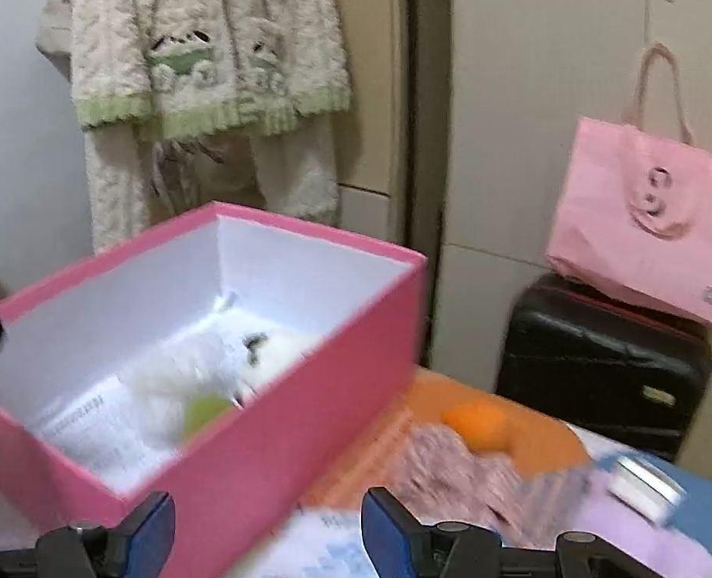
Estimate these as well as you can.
### From this vantage point, how far off is the spot at pixel (439, 68) (cm)? Digits only.
110.7

### Next, the distance between the spot at pixel (290, 160) and the spot at pixel (121, 196). Report lengths in cm. Digits only.
41.7

### Give the 3D distance separating the spot at pixel (439, 68) and the spot at pixel (613, 436). Report lengths in cm. Digits only.
75.7

### Find the real distance, not the image one, between the spot at pixel (613, 453) and the spot at pixel (471, 223). Report lengths in cm. Digits only.
76.0

